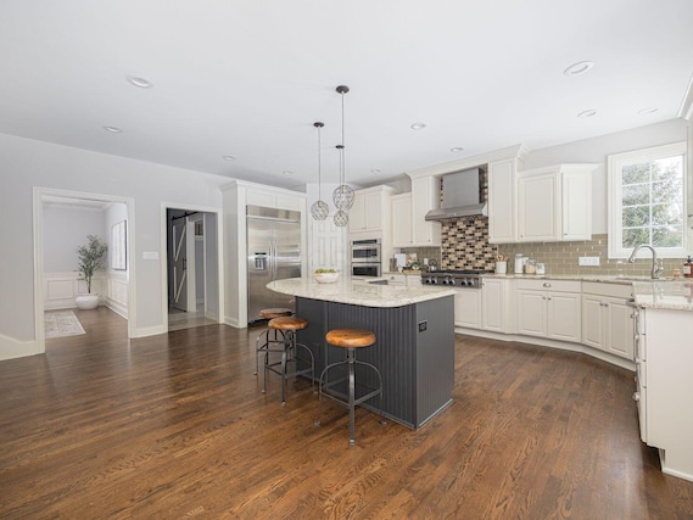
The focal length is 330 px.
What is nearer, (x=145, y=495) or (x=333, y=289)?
(x=145, y=495)

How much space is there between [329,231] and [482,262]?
9.27ft

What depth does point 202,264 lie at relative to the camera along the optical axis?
6630 millimetres

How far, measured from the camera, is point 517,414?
243cm

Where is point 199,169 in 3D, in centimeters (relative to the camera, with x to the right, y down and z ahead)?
(-241, -147, 535)

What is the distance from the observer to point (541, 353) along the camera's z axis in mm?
3905

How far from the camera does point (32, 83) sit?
268cm

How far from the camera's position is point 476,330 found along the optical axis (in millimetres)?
4692

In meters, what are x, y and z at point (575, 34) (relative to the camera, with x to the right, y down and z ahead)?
(1.53, -1.50, 2.25)

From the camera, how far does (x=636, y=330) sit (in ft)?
7.42

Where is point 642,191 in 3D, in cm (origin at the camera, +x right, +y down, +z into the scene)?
(349, -80, 399)

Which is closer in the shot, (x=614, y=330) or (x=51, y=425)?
(x=51, y=425)

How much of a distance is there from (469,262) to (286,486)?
4334mm

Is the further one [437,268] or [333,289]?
[437,268]

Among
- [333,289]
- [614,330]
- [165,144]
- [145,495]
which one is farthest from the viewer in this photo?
[165,144]

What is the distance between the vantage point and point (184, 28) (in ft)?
6.92

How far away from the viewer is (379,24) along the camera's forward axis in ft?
6.96

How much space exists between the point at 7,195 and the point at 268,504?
15.5 feet

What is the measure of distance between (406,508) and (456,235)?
14.4ft

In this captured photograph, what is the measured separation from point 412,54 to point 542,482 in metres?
2.79

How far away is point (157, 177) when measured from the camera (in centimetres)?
499

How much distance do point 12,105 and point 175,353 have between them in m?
2.96

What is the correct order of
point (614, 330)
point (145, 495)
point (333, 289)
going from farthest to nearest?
point (614, 330)
point (333, 289)
point (145, 495)
